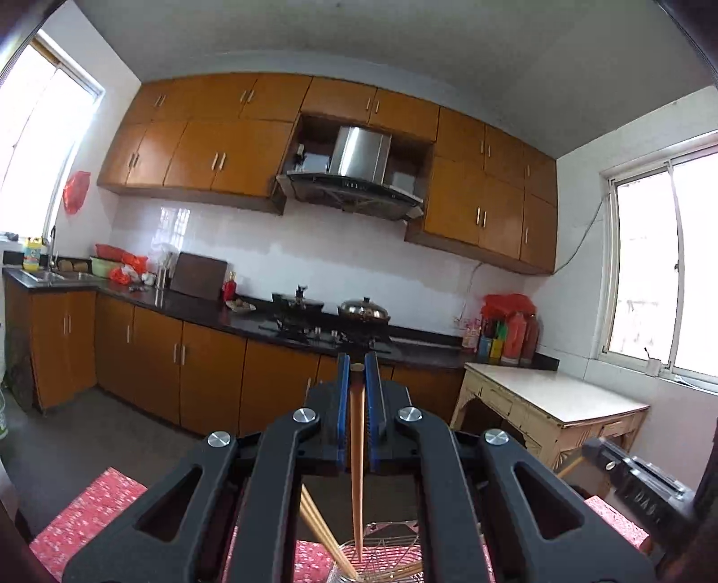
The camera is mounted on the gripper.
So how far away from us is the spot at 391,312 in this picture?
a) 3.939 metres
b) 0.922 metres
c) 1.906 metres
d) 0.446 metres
c

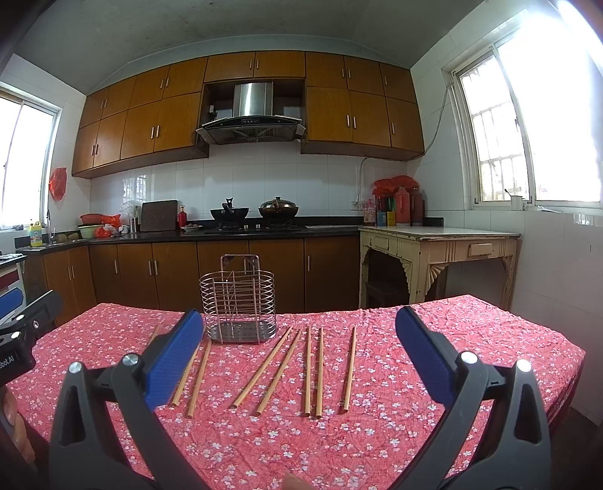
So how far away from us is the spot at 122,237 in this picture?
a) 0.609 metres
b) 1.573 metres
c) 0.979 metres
b

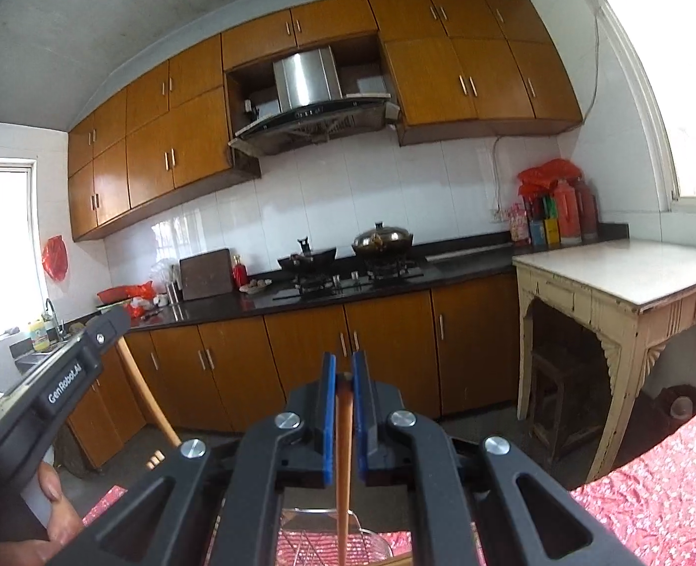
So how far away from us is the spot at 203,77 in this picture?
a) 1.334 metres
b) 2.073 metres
a

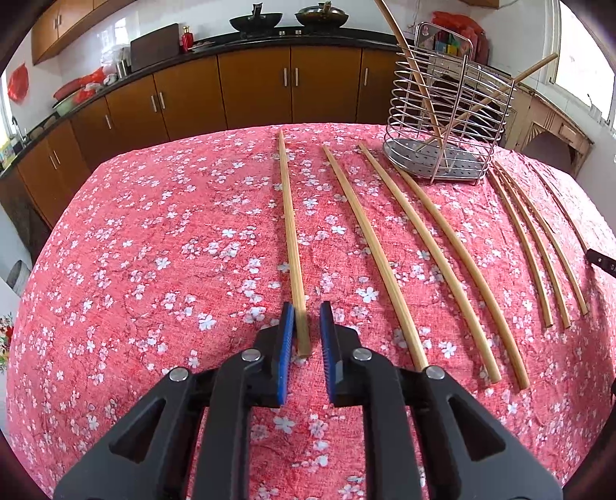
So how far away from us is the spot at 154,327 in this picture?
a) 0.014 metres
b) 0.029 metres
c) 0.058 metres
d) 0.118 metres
d

